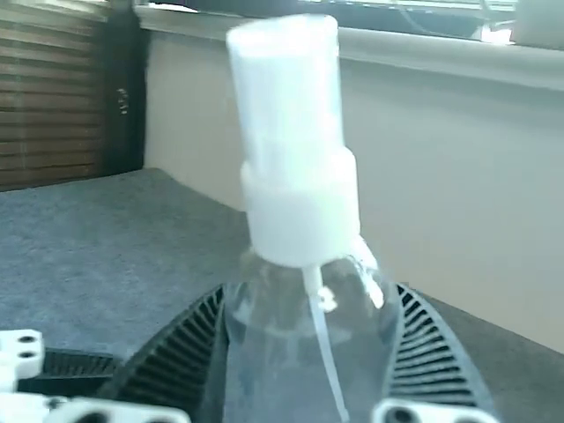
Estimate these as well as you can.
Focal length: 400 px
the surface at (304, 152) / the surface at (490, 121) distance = 36.2 cm
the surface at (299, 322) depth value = 9.0 cm
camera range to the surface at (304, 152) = 7.6 cm
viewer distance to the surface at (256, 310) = 9.5 cm
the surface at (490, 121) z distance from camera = 37.8 cm
